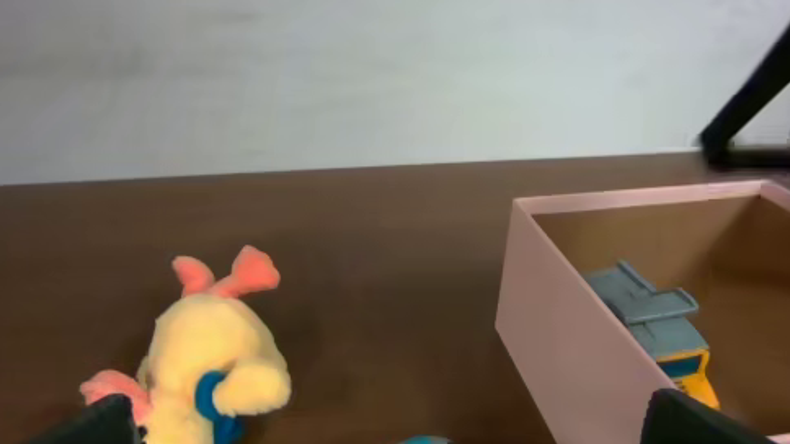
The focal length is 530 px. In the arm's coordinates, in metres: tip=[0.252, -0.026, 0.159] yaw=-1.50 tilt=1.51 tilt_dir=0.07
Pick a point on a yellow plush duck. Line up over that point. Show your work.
Yellow plush duck: at (211, 372)
Going straight down, the gripper lands: below the picture
Error right in the picture ≈ -0.092 m
Error up in the picture ≈ 0.132 m
Picture right, in the arm's axes = (cos(yaw), sin(yaw)) = (cos(-1.50), sin(-1.50)) = (0.071, -0.997)
Picture up, in the arm's axes = (-sin(yaw), cos(yaw)) = (0.997, 0.071)
Move = error right × picture right + error up × picture up = -0.092 × (0.071, -0.997) + 0.132 × (0.997, 0.071) = (0.125, 0.101) m
New position = tip + move = (0.252, -0.026) + (0.125, 0.101) = (0.377, 0.075) m
Length of the move = √(0.125² + 0.101²) = 0.161 m
Lined up to begin with (within 0.02 m)? 0.161 ≥ 0.02, so no
